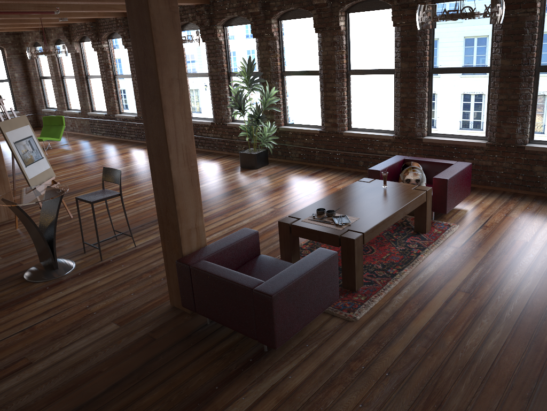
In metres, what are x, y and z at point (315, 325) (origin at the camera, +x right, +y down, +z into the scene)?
(0.36, 1.19, 3.98)

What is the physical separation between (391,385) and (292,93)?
262 inches

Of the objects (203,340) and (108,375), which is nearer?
(108,375)

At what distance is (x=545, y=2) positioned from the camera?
6.11 m

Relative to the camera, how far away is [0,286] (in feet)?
16.7

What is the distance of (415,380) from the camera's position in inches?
129

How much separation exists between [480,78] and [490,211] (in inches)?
78.9

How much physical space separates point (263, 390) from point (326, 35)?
632cm

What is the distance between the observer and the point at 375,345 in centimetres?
366

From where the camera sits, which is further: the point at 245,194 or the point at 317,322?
the point at 245,194

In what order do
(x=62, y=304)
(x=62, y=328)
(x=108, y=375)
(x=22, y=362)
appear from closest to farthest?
(x=108, y=375), (x=22, y=362), (x=62, y=328), (x=62, y=304)

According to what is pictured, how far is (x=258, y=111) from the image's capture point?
8714 millimetres

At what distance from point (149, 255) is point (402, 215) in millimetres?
2919

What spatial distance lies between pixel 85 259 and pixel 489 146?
567 centimetres

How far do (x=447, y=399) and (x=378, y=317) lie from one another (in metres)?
1.02

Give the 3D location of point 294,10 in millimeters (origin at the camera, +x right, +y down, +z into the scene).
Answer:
(372, -3119, 8567)

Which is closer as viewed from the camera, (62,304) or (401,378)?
(401,378)

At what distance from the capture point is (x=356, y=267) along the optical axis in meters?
4.36

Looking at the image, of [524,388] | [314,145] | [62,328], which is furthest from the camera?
[314,145]

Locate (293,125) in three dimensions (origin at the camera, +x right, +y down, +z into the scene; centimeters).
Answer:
(39, -114, 927)

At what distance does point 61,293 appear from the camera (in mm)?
4829

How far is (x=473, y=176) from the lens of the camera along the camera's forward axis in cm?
711

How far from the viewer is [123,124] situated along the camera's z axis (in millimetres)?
12861
